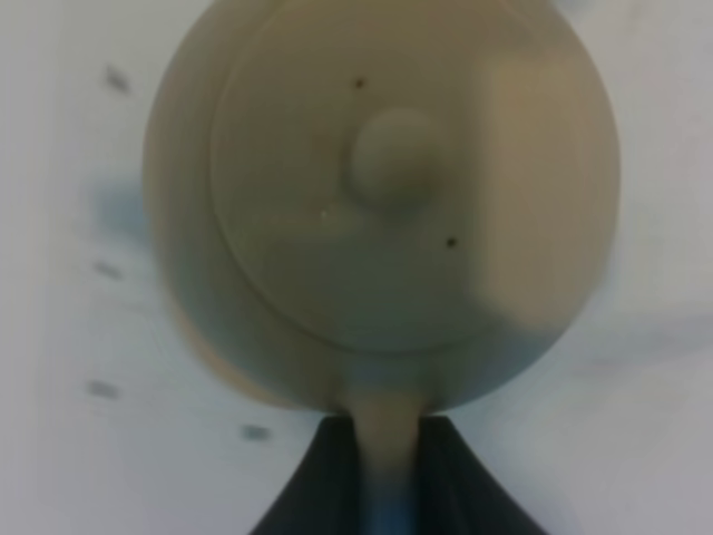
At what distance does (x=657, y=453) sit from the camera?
0.230m

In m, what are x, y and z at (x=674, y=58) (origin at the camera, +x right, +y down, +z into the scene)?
(0.093, -0.060, 0.200)

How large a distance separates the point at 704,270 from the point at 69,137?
0.823 feet

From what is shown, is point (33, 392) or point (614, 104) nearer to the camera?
point (614, 104)

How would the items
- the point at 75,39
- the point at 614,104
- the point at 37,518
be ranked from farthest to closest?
the point at 37,518, the point at 75,39, the point at 614,104

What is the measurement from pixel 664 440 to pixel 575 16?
0.461ft

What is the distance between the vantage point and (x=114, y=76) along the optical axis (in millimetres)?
277

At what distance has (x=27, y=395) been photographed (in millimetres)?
343

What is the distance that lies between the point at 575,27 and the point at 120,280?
21.0 cm

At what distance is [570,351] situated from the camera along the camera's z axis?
233 mm

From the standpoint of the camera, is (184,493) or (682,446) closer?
(682,446)

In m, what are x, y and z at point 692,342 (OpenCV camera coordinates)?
(0.107, 0.025, 0.217)

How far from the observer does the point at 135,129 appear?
27.8 cm

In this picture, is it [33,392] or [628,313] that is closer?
[628,313]

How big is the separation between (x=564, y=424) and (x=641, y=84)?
0.381 ft

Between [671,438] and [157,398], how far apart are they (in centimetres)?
21.1

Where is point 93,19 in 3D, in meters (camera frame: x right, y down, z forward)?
(-0.105, -0.098, 0.274)

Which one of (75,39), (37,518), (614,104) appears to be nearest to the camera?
(614,104)

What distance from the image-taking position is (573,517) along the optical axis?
24.7cm

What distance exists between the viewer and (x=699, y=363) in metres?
0.218

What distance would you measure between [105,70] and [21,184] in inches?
2.86

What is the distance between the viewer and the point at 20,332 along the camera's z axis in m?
0.334

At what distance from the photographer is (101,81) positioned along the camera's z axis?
0.280 meters
